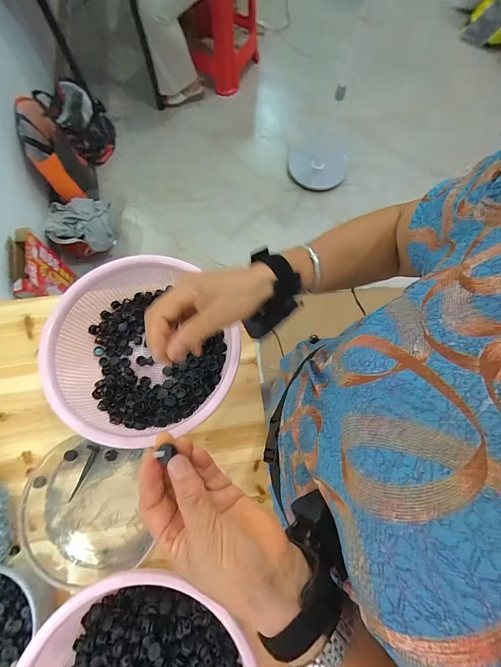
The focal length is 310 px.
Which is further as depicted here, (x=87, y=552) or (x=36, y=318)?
(x=36, y=318)

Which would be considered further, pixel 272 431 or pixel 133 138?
pixel 133 138

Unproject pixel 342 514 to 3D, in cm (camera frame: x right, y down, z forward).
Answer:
(6.3, 12.4, 21.6)

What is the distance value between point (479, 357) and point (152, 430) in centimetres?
43.0

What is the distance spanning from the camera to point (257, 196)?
5.029 feet

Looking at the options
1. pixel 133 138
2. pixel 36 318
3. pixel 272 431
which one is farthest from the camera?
pixel 133 138

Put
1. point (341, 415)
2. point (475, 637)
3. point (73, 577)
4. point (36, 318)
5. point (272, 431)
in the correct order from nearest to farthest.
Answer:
point (475, 637)
point (341, 415)
point (272, 431)
point (73, 577)
point (36, 318)

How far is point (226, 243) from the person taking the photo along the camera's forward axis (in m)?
1.593

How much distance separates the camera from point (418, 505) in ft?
0.557

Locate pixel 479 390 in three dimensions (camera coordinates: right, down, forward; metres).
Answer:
(0.117, 0.029, 0.160)

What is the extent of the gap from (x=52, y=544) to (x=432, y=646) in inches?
20.75

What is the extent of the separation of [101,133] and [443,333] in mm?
1860

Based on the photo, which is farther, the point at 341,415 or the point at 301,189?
the point at 301,189

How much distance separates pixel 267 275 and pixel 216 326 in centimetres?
7.4

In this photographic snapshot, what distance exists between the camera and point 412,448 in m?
0.181

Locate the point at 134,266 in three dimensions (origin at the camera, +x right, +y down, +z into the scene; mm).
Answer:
(-181, -105, 491)

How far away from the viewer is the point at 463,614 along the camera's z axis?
0.142 meters

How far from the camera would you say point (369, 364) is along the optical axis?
0.725 ft

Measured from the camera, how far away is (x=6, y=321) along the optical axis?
1.853 feet

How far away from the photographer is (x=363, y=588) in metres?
0.185

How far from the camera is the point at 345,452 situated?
8.95 inches

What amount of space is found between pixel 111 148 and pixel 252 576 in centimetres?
190.5

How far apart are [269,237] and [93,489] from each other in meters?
1.341
